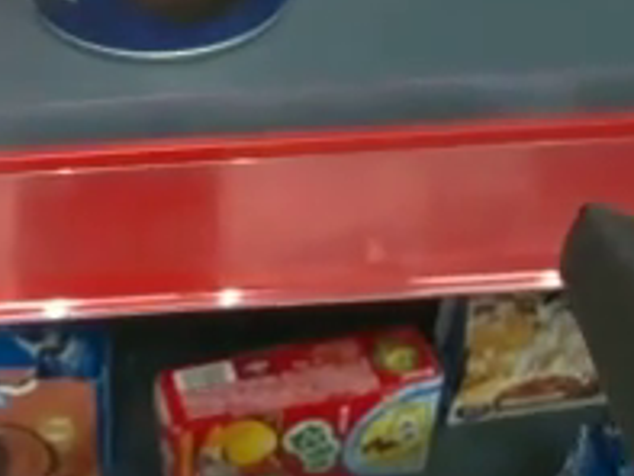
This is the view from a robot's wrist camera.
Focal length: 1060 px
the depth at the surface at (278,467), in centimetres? Around 56.5 centimetres.
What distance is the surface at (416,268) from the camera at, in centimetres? Maybe 24.7 centimetres.
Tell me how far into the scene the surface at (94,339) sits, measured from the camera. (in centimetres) Approximately 53.4 centimetres.
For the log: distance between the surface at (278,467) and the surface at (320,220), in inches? 13.8 inches or so.
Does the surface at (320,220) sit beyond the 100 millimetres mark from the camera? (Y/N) Y
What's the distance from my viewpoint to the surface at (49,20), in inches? About 9.3 inches from the camera.
